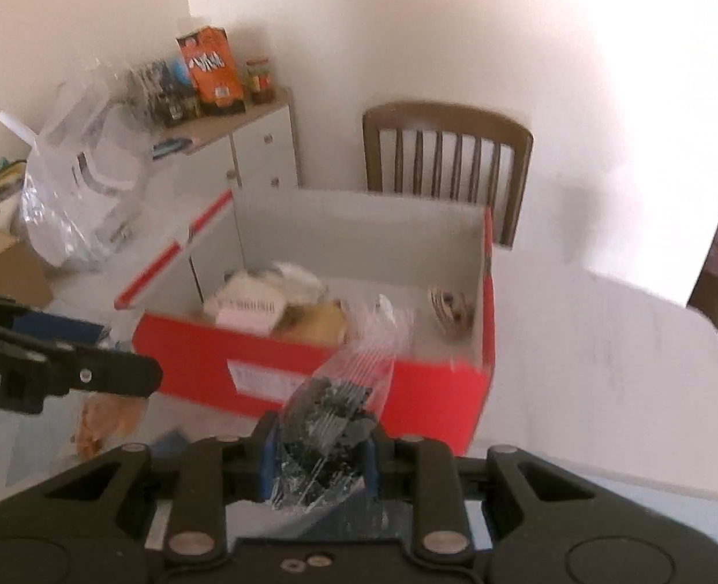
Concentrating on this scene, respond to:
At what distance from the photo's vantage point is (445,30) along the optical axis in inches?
36.58

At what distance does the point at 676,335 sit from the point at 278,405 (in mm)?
446

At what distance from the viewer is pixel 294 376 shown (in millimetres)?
284

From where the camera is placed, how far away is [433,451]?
9.0cm

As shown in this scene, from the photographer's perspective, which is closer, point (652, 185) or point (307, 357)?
point (307, 357)

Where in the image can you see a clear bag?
(330,416)

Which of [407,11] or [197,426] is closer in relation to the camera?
[197,426]

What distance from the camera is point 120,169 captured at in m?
0.650

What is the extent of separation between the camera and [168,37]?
1.073 metres

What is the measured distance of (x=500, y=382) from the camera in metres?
0.368

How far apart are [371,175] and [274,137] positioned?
0.299m

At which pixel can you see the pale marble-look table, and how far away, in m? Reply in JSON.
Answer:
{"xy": [590, 387], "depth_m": 0.356}

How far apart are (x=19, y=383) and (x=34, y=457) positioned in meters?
0.304

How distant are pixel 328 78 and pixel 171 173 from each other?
665 mm

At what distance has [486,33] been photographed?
895mm

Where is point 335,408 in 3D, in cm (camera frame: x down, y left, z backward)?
(3.5, 0.7, -12.5)

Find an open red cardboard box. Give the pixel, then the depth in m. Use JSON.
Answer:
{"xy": [434, 387], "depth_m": 0.255}

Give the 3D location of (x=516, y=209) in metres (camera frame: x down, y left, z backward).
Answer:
(-0.219, -0.417, -1.074)

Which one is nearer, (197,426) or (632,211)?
(197,426)

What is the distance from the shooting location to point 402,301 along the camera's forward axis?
457 millimetres
